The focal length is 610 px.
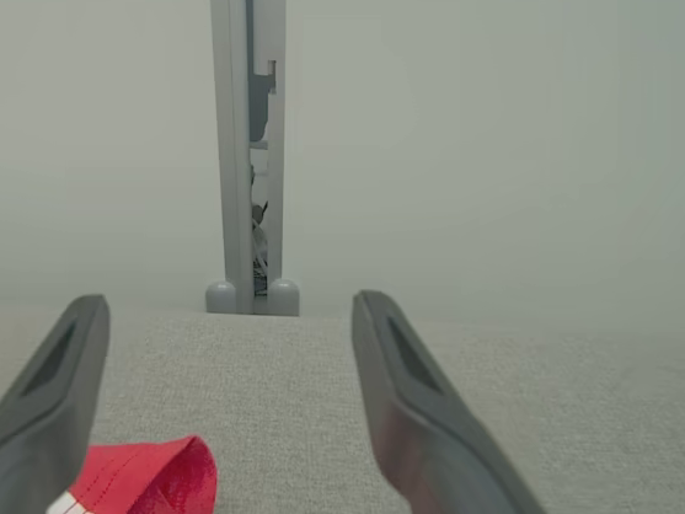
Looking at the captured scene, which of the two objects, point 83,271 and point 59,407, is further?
point 83,271

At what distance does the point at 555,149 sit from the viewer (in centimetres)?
69.0

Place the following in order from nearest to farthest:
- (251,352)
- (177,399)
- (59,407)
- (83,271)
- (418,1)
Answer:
(59,407)
(177,399)
(251,352)
(418,1)
(83,271)

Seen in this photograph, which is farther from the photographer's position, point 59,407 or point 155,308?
point 155,308

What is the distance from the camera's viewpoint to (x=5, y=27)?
1.914 feet

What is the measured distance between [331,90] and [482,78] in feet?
0.502

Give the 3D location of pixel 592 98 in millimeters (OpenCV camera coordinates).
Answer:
(248, -161, 670)

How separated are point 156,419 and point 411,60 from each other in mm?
468

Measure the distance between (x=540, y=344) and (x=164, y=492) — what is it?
0.953 feet

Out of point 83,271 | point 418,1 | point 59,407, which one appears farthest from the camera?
point 83,271

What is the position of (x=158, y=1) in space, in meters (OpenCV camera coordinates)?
(-0.188, -0.263, 0.592)

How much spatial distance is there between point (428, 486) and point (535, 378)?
1.131 ft

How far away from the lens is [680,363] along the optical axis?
43.8cm

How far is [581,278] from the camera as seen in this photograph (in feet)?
2.489

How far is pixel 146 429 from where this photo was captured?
310 mm

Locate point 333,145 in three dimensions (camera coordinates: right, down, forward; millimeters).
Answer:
(-12, -123, 677)

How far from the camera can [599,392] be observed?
394 millimetres

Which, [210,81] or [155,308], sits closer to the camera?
[210,81]

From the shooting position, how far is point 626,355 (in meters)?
0.439

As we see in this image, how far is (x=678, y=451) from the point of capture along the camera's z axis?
13.85 inches

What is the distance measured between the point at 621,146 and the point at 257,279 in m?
0.424

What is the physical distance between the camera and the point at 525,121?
26.61 inches

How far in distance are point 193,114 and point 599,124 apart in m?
0.425
